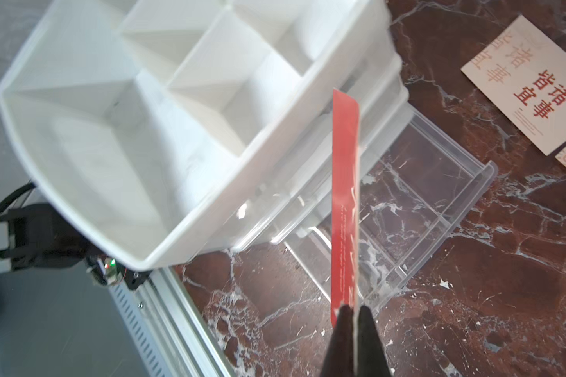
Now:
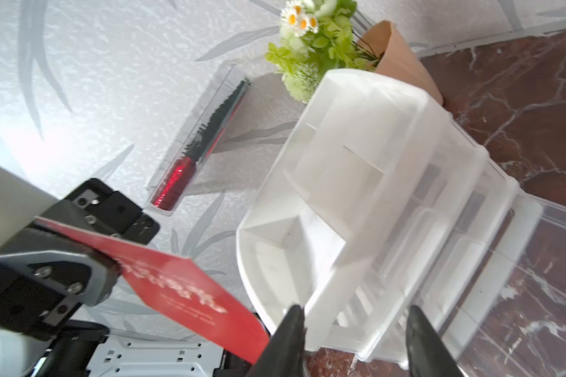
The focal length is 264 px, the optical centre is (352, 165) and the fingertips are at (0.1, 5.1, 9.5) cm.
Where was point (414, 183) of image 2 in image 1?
[329, 96]
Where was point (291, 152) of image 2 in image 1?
out of view
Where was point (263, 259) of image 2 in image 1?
[75, 148]
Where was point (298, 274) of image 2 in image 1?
[147, 168]
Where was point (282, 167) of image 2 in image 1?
out of view
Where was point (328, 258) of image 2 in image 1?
[198, 162]
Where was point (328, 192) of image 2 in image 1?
[203, 78]
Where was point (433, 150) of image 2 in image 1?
[360, 59]
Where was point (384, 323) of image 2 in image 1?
[265, 220]
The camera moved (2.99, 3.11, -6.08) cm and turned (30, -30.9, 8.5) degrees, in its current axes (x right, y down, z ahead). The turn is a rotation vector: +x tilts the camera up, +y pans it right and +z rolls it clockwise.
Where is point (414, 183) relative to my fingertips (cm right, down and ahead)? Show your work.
Same point in image 1: (329, 96)
Lens distortion: small
Without the rotation = (329, 96) rotated by (-30, 30.9, -8.5) degrees = (484, 234)
Parallax in x = 484 - 414 = 70 px
Pixels from centre = 484 - 352 = 132 px
Depth = (focal length * move right - pixels from centre * move ahead) / parallax = (264 * 2.99 - 132 * (-6.08)) / 70 = (789.36 - (-802.56)) / 70 = 1591.92 / 70 = 22.7 cm
Right of the camera = (x - centre x) * depth / focal length = (414 - 352) * 22.7 / 264 = 5.3 cm
Down from the camera = (y - centre y) * depth / focal length = (183 - 165) * 22.7 / 264 = 1.5 cm
Offset = (right, down, depth) - fingertips = (5.3, 1.5, 22.7) - (0.1, 5.1, 9.5) = (5.2, -3.6, 13.2) cm
Between the fingers? no
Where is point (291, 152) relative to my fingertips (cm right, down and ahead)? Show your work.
Same point in image 1: out of view, so can't triangulate
Depth ≈ 34.0 cm
Right of the camera ≈ -7.8 cm
Down from the camera ≈ -1.5 cm
Offset = (right, down, depth) - fingertips = (-7.8, -1.5, 34.0) - (0.1, 5.1, 9.5) = (-7.9, -6.6, 24.5) cm
Between the fingers? no
